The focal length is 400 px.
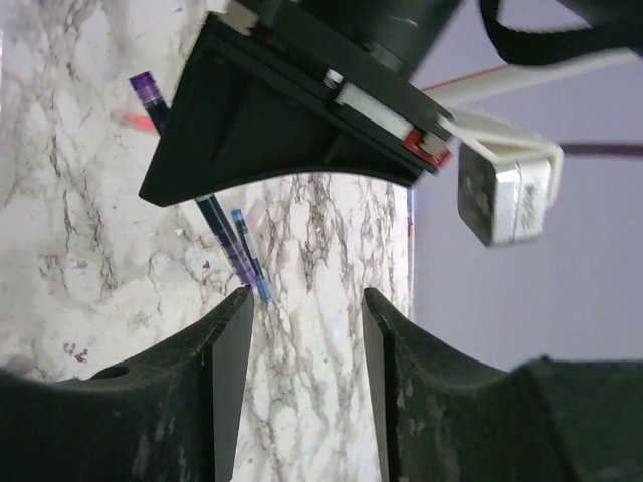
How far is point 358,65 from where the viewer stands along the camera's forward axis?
0.423 feet

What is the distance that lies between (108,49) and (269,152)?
10.28 inches

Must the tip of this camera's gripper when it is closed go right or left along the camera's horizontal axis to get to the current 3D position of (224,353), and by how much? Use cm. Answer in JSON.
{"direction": "left", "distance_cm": 2.0}

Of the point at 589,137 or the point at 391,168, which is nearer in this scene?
the point at 391,168

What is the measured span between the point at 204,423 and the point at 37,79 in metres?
0.32

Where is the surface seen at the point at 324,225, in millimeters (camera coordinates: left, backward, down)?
(1, -569, -27)

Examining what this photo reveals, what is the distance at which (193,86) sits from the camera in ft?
0.48

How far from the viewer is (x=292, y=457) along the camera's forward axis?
494 mm

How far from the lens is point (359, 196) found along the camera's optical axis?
655 mm

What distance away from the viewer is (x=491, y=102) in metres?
0.77

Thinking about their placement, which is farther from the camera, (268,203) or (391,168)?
(268,203)

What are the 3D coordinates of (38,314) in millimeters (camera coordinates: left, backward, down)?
(206, -280, 51)

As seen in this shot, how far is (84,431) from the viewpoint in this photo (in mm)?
50

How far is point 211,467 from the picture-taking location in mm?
91

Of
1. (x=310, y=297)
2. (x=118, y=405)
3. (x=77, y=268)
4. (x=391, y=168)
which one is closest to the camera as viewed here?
(x=118, y=405)

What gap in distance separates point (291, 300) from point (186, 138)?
1.198 feet

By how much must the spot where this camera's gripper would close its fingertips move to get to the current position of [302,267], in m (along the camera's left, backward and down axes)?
(0.023, -0.377, 0.012)

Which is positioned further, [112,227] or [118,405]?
[112,227]

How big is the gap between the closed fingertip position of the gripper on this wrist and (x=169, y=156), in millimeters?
83

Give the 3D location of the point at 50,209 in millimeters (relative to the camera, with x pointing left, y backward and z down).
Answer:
(203, -289, -26)

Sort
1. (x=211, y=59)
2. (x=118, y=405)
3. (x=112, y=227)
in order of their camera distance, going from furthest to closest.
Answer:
(x=112, y=227) > (x=211, y=59) > (x=118, y=405)

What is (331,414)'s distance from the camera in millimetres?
565

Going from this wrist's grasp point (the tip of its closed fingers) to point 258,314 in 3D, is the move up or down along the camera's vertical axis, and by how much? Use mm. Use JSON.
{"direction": "down", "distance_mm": 63}

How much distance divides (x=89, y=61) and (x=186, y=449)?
1.133ft

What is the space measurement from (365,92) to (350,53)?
1.4 cm

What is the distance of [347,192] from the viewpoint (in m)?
0.63

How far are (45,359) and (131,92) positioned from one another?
22.8 cm
